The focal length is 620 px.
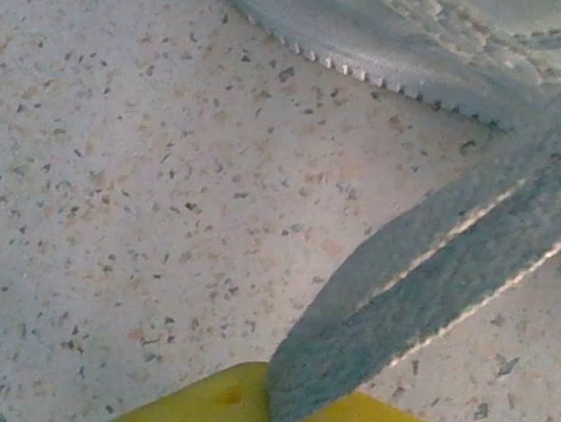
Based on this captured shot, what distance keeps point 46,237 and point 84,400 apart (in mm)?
46

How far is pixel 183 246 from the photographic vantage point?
0.166 metres

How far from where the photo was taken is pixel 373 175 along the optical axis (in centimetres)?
16.1

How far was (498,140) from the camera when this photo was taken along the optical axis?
15.6 cm

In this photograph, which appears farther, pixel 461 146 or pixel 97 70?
pixel 97 70

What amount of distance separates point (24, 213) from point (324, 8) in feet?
0.339

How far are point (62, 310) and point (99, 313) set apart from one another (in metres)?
0.011

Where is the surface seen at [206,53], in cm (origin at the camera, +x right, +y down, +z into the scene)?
(-2.1, -4.5, 17.4)

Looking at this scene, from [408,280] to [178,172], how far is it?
11.1cm

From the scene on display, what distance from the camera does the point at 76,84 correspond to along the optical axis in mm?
180

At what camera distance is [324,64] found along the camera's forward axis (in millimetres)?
165

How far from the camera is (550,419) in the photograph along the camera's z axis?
14.5cm

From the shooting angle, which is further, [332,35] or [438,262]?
[332,35]

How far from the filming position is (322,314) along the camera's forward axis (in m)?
0.076

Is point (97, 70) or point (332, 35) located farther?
point (97, 70)

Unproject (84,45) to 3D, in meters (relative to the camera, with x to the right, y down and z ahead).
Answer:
(-0.059, -0.050, 0.182)

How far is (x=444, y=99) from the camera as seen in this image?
0.153 meters
